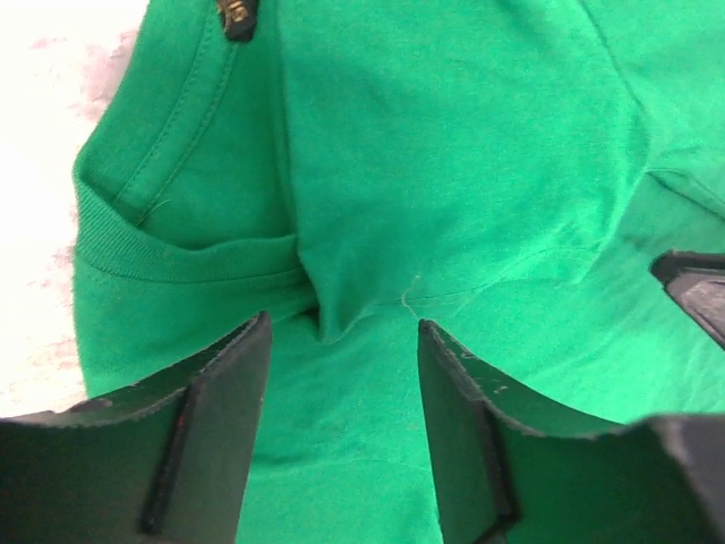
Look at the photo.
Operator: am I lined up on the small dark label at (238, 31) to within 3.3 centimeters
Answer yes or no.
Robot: No.
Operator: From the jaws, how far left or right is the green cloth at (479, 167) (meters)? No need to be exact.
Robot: 0.05 meters to the right, roughly.
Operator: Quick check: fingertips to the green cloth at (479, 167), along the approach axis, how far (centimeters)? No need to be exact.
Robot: Roughly 7 centimeters.
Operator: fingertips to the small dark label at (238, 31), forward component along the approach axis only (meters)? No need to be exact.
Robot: 0.05 meters from the fingertips.
